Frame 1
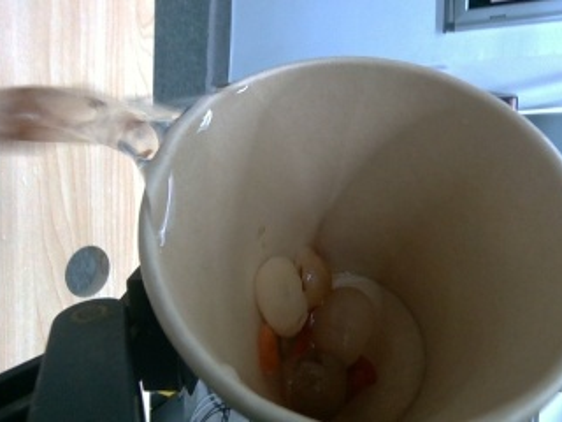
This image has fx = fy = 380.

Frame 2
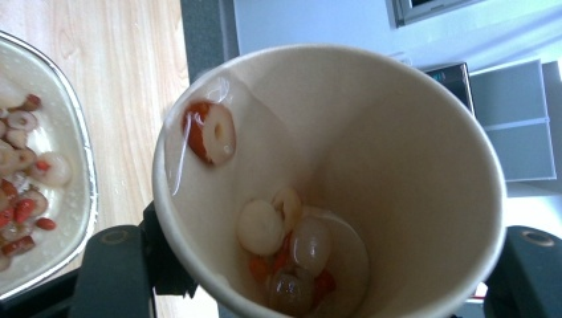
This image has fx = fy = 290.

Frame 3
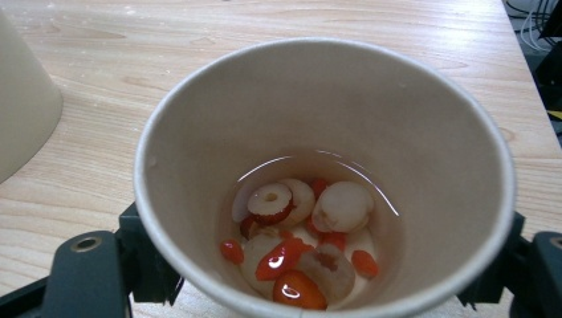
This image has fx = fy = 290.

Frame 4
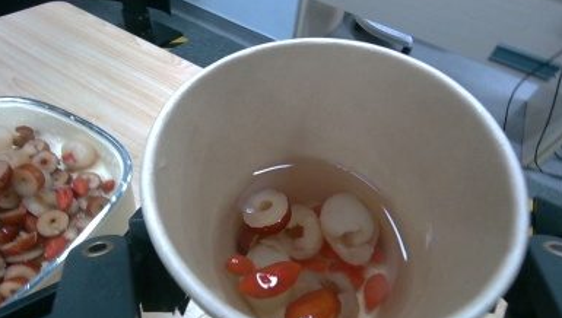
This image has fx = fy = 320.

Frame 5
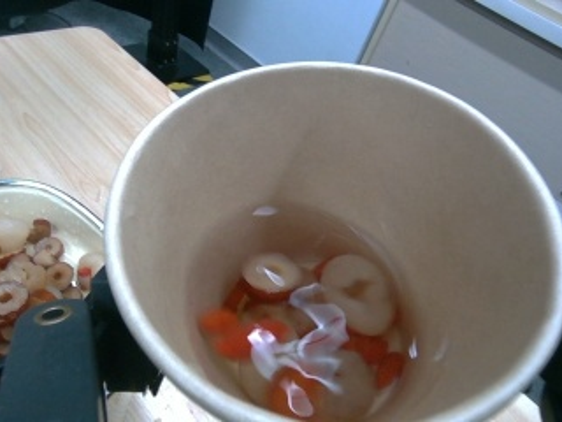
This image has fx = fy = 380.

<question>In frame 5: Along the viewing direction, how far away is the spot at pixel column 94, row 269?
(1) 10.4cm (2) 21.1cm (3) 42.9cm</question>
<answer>2</answer>
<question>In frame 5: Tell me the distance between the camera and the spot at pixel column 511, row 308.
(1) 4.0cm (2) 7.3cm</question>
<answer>2</answer>
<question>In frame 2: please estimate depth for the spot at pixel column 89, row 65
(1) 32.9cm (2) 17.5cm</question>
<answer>1</answer>
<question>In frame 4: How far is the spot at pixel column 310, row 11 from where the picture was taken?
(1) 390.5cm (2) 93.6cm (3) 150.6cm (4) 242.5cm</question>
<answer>3</answer>
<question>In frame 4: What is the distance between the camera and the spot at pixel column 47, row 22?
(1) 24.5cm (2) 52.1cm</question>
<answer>2</answer>
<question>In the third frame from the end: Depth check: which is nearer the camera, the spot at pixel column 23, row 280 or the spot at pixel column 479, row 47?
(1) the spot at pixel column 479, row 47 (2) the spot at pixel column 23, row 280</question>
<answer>2</answer>
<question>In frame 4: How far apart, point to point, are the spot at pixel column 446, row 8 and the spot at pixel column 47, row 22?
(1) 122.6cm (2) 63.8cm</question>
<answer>1</answer>
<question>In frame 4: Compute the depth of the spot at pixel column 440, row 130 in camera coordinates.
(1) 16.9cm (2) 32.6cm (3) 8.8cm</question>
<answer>3</answer>
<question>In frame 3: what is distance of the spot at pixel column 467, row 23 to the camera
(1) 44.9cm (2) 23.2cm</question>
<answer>2</answer>
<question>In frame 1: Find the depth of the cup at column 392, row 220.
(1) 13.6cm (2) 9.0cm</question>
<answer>1</answer>
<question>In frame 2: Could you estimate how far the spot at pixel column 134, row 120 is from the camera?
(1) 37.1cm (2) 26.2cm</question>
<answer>1</answer>
